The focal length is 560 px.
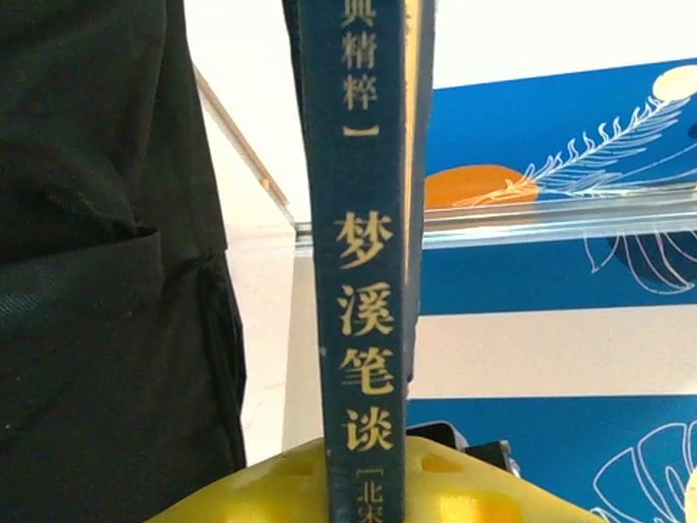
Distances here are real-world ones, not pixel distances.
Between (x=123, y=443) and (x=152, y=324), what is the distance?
6.2cm

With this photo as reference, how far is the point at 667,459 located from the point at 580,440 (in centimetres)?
9.6

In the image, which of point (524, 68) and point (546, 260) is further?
point (546, 260)

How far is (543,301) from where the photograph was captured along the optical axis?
74.0cm

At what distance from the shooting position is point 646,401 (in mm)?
666

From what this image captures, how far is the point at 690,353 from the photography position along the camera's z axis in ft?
2.209

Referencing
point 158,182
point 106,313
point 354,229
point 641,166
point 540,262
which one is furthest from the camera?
point 540,262

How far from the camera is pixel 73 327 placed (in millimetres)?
247

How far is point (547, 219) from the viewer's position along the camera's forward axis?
2.479 feet

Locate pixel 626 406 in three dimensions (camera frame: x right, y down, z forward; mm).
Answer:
(336, 175, 669)

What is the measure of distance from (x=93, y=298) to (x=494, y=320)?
1.965 ft

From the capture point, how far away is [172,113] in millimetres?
301

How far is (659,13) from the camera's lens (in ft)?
1.480

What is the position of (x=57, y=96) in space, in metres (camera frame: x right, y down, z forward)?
(-0.111, -0.063, 0.216)

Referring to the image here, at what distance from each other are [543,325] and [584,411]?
0.382ft

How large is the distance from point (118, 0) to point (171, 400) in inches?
8.01

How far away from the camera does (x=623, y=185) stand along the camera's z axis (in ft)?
2.299

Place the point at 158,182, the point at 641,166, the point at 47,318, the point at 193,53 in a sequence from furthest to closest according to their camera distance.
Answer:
1. the point at 641,166
2. the point at 193,53
3. the point at 158,182
4. the point at 47,318

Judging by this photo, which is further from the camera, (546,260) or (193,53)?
(546,260)

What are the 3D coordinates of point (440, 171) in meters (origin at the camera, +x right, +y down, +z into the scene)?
(0.113, -0.111, 0.689)

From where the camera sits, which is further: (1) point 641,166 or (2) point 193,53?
(1) point 641,166

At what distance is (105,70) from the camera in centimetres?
24.0

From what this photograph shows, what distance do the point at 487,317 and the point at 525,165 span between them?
0.683 feet
